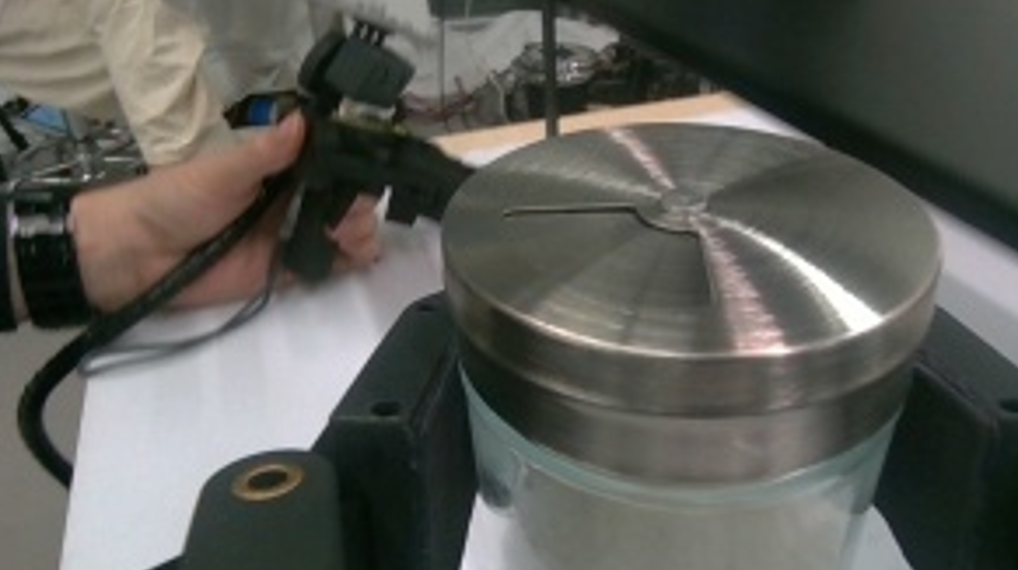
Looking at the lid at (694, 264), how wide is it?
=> 2 in
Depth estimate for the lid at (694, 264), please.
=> 3 in
